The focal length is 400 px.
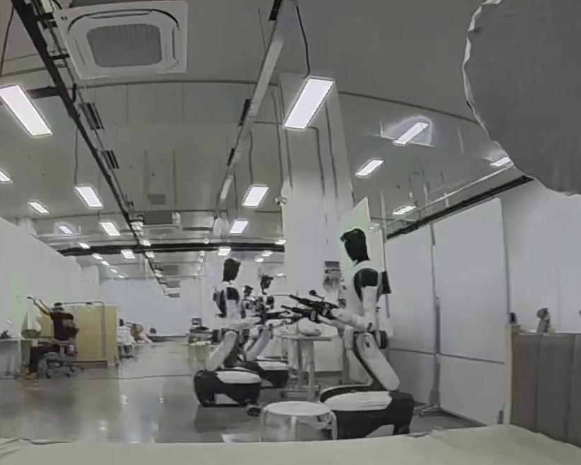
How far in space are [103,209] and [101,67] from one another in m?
5.371

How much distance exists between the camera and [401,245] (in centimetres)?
453.2

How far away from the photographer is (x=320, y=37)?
245.95 inches

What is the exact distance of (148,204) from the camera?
348.57 inches

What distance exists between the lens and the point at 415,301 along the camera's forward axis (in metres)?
4.179

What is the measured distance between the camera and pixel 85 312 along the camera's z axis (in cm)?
703.9

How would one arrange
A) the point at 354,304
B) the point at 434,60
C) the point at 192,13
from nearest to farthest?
the point at 354,304
the point at 192,13
the point at 434,60

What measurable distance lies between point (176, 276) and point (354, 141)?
479.4 centimetres

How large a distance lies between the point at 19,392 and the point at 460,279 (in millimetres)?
5722

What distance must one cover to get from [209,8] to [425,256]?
14.144 feet

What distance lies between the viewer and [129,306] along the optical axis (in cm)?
770.7

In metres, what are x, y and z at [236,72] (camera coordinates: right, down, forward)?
(-0.788, -2.856, 6.943)

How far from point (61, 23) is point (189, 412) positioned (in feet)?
12.623

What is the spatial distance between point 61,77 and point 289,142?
4051mm

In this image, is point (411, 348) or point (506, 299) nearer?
point (506, 299)

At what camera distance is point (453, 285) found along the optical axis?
11.706 ft

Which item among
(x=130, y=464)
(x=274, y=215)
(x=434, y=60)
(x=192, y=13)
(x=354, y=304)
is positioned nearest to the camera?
(x=130, y=464)

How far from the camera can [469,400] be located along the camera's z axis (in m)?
3.132

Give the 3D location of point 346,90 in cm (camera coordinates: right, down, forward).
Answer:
(118.3, -280.8, 787.1)

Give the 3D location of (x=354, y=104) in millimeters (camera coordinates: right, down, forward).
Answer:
(1387, -2653, 8241)

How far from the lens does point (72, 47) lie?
303.1 centimetres

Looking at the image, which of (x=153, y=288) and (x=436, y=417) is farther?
(x=153, y=288)

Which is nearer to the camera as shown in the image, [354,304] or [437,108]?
[354,304]
